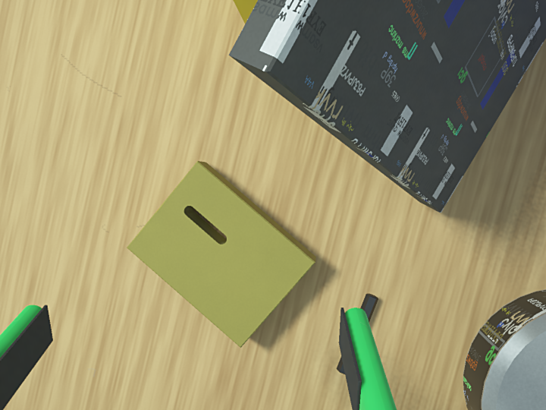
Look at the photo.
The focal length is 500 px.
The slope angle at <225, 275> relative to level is 0°.
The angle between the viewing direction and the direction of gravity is 7°.
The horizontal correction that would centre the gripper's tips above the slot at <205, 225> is 26mm.
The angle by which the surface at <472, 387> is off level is 90°.
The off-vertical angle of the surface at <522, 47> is 29°.
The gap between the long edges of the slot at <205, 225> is 5mm.
